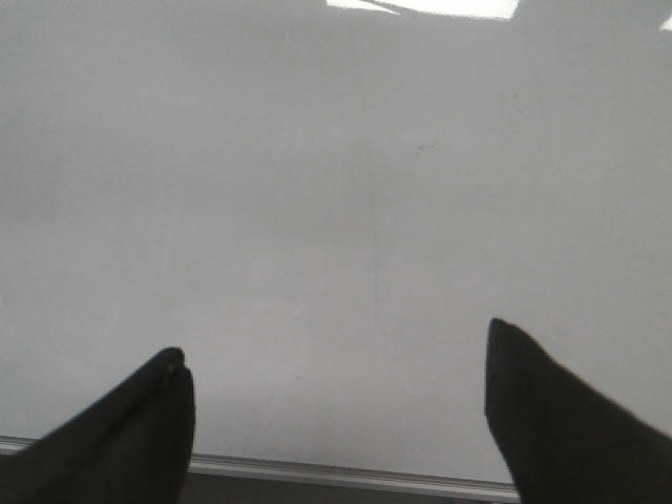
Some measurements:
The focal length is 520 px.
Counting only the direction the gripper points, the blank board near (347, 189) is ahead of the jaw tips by 20 cm.
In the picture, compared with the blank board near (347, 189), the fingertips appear lower.
